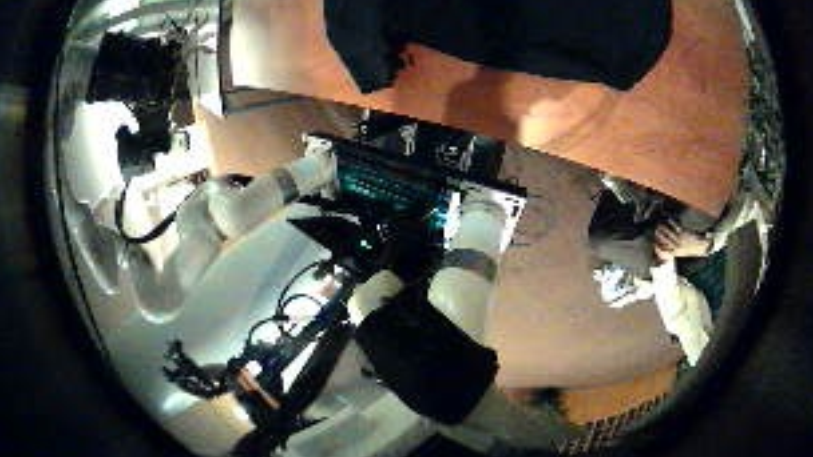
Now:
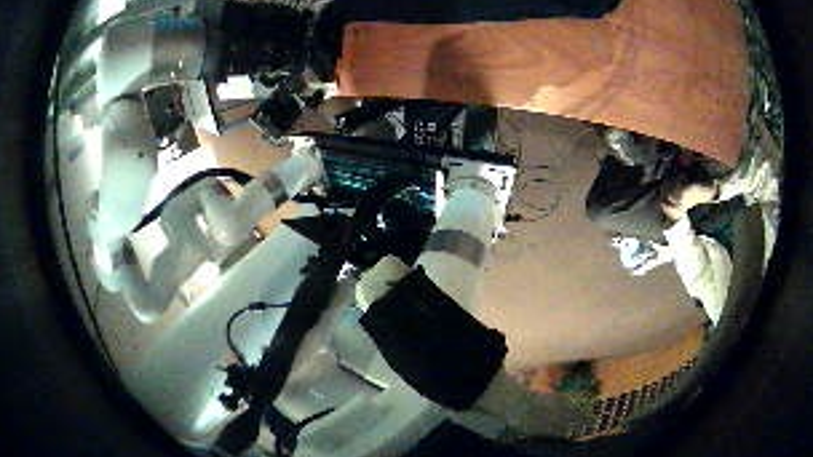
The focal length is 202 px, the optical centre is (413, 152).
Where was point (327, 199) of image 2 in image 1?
[336, 203]
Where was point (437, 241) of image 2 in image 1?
[458, 260]
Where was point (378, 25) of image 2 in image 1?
[428, 51]
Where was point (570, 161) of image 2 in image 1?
[565, 194]
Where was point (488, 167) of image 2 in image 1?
[504, 196]
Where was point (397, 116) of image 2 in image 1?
[410, 131]
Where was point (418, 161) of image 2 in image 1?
[437, 181]
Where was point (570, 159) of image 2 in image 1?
[565, 192]
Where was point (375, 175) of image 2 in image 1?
[389, 186]
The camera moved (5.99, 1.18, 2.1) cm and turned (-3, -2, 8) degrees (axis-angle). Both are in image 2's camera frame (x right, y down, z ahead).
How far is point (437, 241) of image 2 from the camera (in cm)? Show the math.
Match in image 1: (458, 260)
Lens distortion: too large to triangulate
Estimated depth ~ 25.6 cm
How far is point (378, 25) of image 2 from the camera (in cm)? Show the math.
Match in image 1: (428, 51)
Lens distortion: too large to triangulate
Estimated depth ~ 25.9 cm
